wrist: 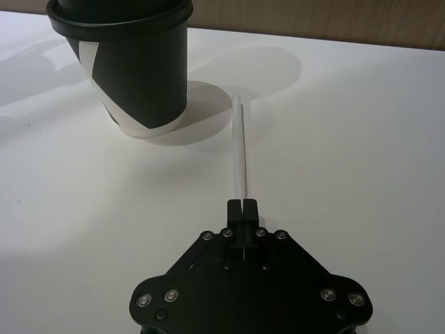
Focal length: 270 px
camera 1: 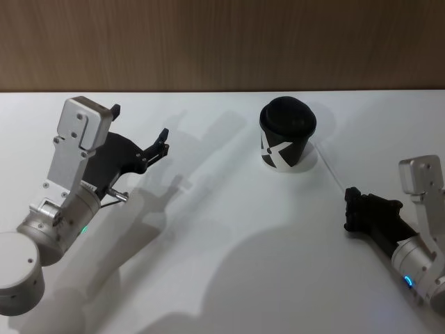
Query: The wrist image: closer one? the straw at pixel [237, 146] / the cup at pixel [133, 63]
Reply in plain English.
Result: Of the cup at pixel [133, 63] and the straw at pixel [237, 146], the one nearer the lens is the cup.
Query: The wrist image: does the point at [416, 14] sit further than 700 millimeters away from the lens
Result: No.
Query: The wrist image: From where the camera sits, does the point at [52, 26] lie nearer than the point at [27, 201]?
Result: Yes.
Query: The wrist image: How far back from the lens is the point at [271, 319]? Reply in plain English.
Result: The depth at the point at [271, 319] is 97 millimeters.
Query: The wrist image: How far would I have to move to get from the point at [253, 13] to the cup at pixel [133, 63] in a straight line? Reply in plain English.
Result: The Euclidean distance from the point at [253, 13] to the cup at pixel [133, 63] measures 234 millimeters.
